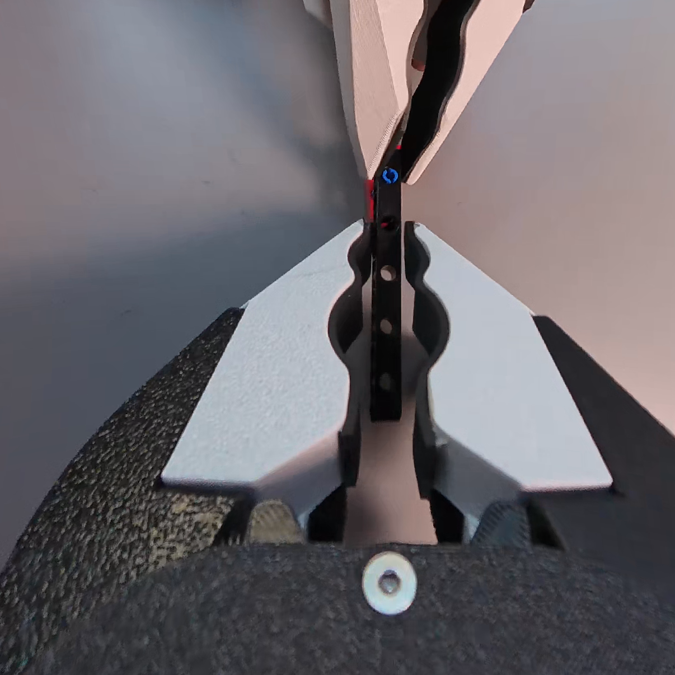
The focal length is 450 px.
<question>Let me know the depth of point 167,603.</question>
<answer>0.056 meters.</answer>
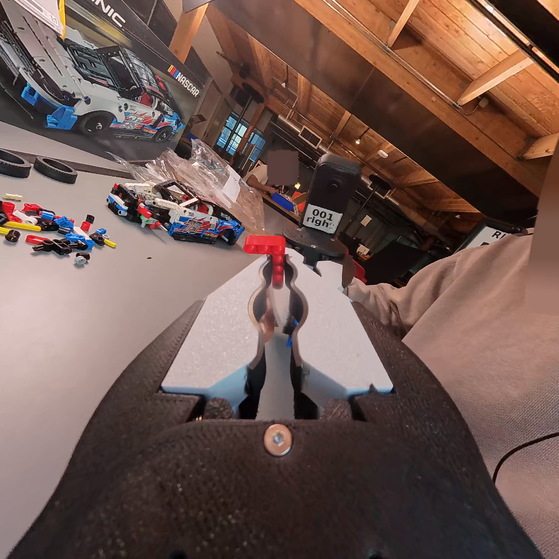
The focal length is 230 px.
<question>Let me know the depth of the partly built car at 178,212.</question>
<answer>0.371 meters.</answer>
